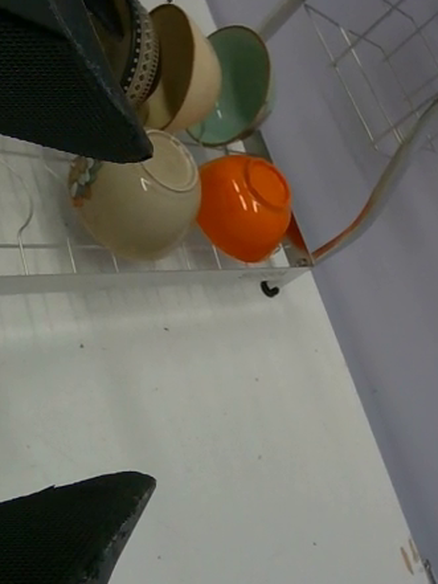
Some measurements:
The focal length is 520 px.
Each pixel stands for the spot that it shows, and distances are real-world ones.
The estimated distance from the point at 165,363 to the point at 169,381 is 1.6cm.
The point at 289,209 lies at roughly 51.9cm from the camera.
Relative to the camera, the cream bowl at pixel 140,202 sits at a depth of 40.1cm.
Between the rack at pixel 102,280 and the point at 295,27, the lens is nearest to the rack at pixel 102,280.
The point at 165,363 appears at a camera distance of 47.3cm.
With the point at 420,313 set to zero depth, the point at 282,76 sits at 9.3cm.
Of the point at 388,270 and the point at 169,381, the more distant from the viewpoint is the point at 388,270.
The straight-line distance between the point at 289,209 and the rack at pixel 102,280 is 20.8cm.
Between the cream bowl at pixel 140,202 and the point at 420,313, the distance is 36.8cm.
